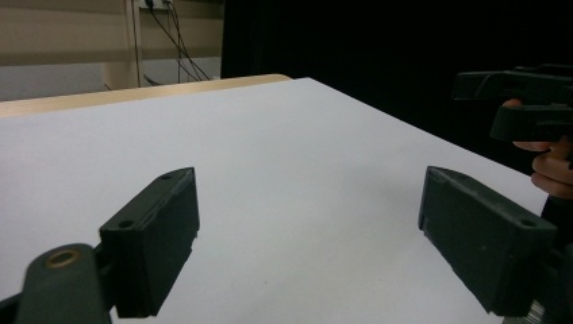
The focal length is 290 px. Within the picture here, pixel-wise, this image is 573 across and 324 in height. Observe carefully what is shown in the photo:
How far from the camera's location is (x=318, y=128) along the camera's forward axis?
19.09 inches

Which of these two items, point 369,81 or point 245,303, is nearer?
point 245,303

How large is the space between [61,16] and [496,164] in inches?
61.42

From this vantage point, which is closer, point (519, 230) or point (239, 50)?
point (519, 230)

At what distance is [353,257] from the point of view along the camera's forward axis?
270mm

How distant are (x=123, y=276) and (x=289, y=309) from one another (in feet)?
0.58

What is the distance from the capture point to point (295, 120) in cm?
49.6

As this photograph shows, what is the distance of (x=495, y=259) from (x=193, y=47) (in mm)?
1984

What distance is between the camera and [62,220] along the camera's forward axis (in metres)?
0.24

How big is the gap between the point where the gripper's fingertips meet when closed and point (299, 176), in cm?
25.0

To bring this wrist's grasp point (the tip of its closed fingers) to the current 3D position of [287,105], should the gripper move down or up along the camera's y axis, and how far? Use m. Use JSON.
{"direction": "up", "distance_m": 0.112}

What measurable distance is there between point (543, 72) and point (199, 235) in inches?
13.11

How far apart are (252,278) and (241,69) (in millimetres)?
1478

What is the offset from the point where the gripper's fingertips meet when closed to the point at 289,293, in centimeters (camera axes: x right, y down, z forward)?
(-0.7, 9.5, 11.4)

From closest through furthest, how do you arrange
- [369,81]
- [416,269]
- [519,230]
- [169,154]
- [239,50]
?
[519,230]
[416,269]
[169,154]
[369,81]
[239,50]

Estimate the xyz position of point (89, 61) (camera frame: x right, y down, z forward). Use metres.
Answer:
(-0.906, -0.465, 1.338)

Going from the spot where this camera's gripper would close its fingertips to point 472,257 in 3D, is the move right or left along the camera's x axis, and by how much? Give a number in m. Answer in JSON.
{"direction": "right", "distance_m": 0.040}

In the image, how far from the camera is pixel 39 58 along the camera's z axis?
1183 mm

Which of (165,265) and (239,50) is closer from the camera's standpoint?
(165,265)

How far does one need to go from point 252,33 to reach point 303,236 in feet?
4.59

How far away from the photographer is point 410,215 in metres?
0.34

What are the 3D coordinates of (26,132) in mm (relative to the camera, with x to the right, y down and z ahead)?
(-299, -34, 334)

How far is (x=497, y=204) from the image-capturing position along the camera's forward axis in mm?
73

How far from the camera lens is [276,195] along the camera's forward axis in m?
0.33

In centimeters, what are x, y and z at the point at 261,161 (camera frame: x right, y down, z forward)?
(-3.2, -0.1, 37.4)

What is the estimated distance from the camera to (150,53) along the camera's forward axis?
1631mm

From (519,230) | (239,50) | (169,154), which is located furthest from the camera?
(239,50)
